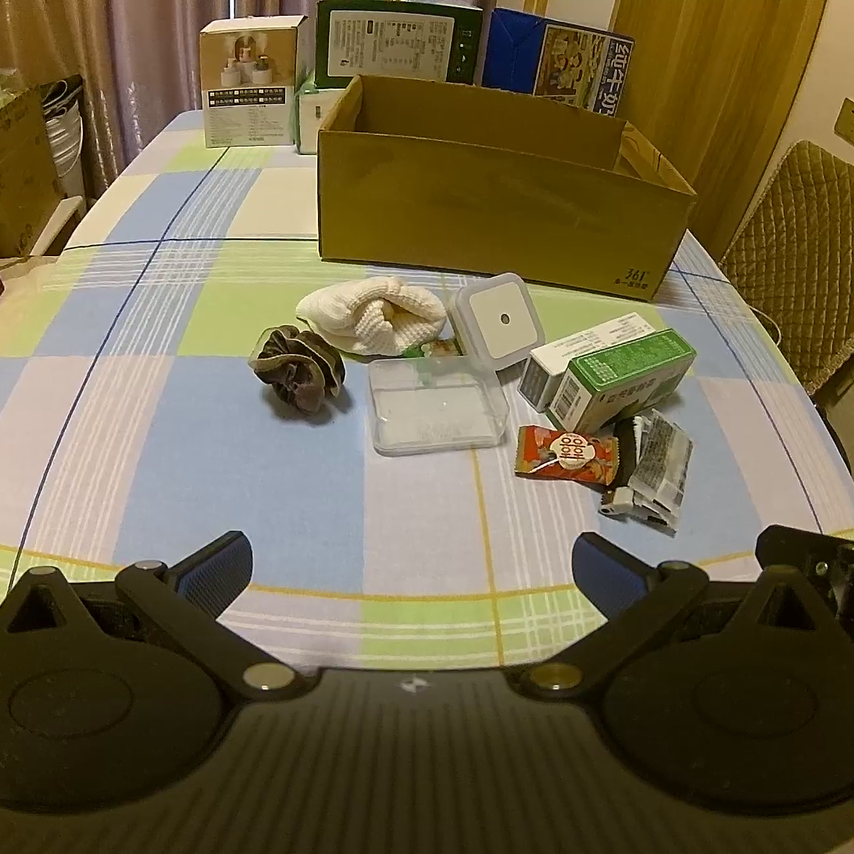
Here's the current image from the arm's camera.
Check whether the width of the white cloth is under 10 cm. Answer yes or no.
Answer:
yes
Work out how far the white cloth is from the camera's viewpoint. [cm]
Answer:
32.6 cm
